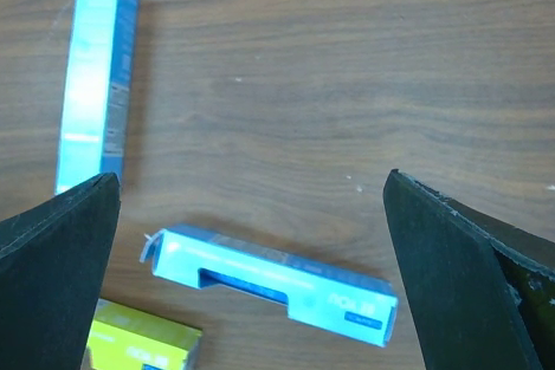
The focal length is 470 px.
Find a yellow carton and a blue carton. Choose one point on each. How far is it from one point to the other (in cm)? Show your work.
Yellow carton: pixel (143, 349), depth ≈ 31.3 cm
Blue carton: pixel (348, 303), depth ≈ 29.4 cm
Gap across the image ≈ 14.0 cm
Depth gap = 31.3 - 29.4 = 1.9 cm
Distance = √(gap across the image² + depth gap²) = √(14.0² + 1.9²) = 14.1 cm
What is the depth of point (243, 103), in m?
0.351
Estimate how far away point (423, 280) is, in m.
0.117
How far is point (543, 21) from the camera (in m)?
0.320
